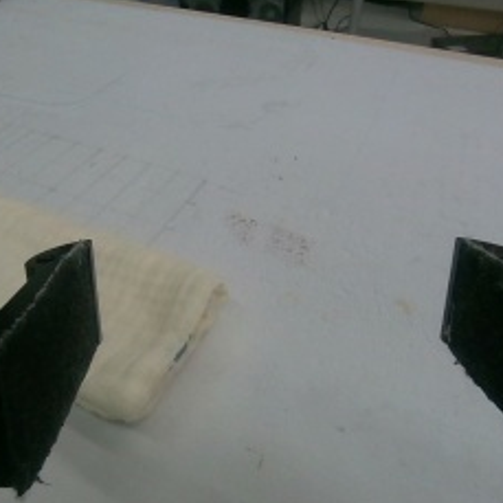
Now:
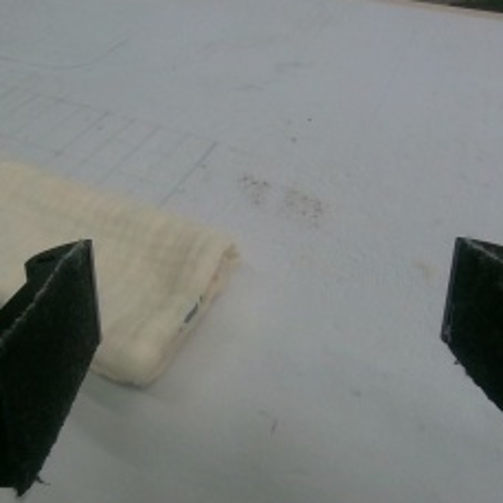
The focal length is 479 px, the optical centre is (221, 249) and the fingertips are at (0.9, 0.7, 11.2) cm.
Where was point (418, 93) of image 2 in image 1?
[399, 133]
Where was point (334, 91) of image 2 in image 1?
[319, 130]
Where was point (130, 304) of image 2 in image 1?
[121, 342]
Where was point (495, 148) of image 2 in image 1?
[471, 187]
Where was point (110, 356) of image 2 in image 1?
[101, 393]
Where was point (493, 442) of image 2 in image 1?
[471, 477]
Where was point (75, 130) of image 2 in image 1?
[69, 167]
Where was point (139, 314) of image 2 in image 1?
[130, 352]
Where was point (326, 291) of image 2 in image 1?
[311, 327]
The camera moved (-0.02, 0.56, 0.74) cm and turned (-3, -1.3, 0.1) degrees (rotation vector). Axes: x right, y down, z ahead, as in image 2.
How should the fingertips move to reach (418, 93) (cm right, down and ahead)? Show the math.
Same point in image 1: (399, 133)
Lens distortion: small
With the camera's turn undone = (399, 133) rotated by (3, 1.3, -0.1) degrees = (414, 105)
Shift in y = 105 - 93 = 12 px
Pixels from centre = 105 - 249 = -144 px
Depth = (focal length × move down - pixels from centre × move ahead) / shift = (479 × 0.56 - (-144) × 0.74) / 12 = (268.24 - (-106.56)) / 12 = 374.8 / 12 = 31.2 cm
Right of the camera ≈ 12.9 cm
Down from the camera ≈ -10.3 cm
Offset = (right, down, depth) - fingertips = (12.9, -10.3, 31.2) - (0.9, 0.7, 11.2) = (12.0, -11.0, 20.0) cm
If I closed now, would that point be between the fingertips? no
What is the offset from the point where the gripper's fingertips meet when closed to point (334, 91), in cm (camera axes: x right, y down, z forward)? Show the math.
Same point in image 1: (319, 130)
Lens distortion: small, but the shift is too small to rely on once the turn is undone
Depth by eye ≈ 31.7 cm
Right of the camera = (x - centre x) × depth / focal length = (334 - 221) × 31.7 / 479 = 7.5 cm
Down from the camera = (y - centre y) × depth / focal length = (91 - 249) × 31.7 / 479 = -10.5 cm
Offset = (right, down, depth) - fingertips = (7.5, -10.5, 31.7) - (0.9, 0.7, 11.2) = (6.6, -11.2, 20.5) cm
If I closed now, would that point be between the fingertips? no
